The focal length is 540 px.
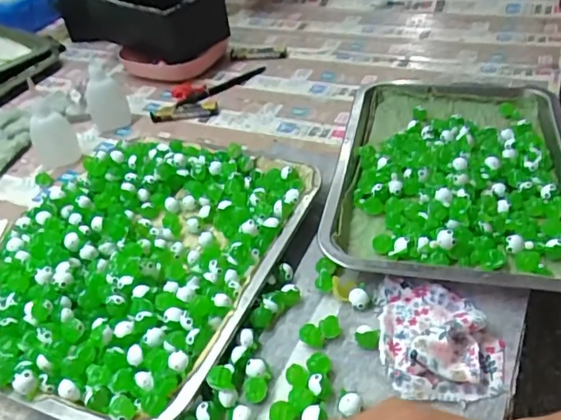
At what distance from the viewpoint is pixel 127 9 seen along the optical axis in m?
0.686

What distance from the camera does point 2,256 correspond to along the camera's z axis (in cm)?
45.2

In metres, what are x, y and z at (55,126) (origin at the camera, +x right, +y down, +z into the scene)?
(-0.240, -0.090, 0.584)

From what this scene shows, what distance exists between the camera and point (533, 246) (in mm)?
411

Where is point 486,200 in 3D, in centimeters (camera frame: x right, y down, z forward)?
(16.8, -0.8, 44.1)

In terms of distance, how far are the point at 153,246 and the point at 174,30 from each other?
322 mm

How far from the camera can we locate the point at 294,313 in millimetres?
408

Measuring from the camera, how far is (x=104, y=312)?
409 millimetres

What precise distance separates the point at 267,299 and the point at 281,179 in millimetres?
138

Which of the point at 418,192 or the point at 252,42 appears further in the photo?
the point at 252,42

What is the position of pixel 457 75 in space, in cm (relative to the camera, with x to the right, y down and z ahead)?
(20.6, -15.7, 62.7)

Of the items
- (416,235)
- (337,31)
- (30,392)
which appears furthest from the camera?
(337,31)

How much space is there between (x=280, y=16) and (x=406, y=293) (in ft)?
1.652

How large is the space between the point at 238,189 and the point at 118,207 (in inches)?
4.43

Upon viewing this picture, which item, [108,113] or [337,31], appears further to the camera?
[337,31]

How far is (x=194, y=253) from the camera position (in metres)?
0.455

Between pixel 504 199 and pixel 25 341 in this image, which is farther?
pixel 504 199

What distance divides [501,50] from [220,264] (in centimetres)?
44.0

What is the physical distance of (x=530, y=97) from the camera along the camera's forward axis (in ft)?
1.819

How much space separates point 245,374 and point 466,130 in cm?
31.6

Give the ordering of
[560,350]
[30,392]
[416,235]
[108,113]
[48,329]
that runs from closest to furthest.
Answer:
[30,392]
[48,329]
[416,235]
[108,113]
[560,350]

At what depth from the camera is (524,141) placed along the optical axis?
0.495 meters

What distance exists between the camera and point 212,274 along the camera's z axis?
1.422 feet
